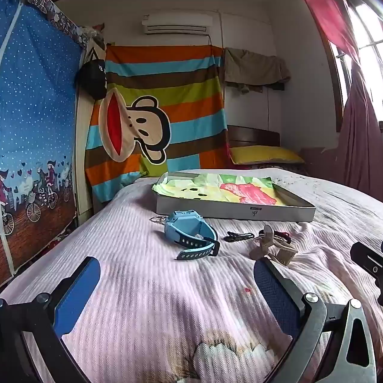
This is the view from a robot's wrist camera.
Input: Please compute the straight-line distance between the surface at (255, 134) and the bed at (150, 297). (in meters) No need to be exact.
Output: About 2.00 meters
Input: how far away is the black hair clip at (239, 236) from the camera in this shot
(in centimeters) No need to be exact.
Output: About 27 centimeters
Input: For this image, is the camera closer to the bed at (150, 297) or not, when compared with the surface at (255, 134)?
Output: Yes
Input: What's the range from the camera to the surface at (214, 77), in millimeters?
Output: About 1659 millimeters
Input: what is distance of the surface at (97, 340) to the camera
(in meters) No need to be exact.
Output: About 0.08 meters
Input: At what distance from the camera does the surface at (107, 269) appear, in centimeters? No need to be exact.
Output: About 15 centimeters
